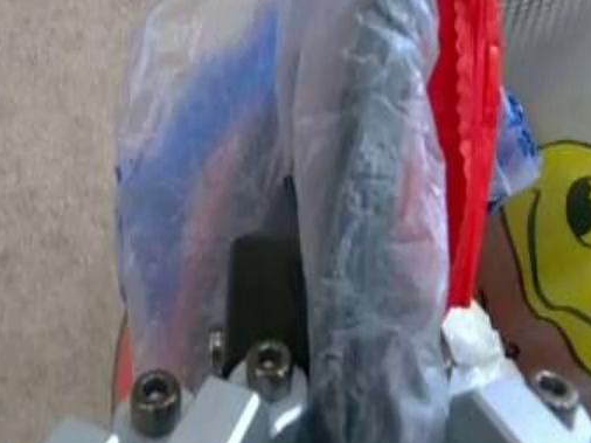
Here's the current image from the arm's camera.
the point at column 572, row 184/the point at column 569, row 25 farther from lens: The point at column 572, row 184
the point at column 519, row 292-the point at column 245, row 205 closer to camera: The point at column 245, row 205
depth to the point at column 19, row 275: 472 millimeters
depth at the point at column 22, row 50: 552 millimeters
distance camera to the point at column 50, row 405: 444 millimeters
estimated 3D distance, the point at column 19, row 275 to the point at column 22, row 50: 184 millimeters
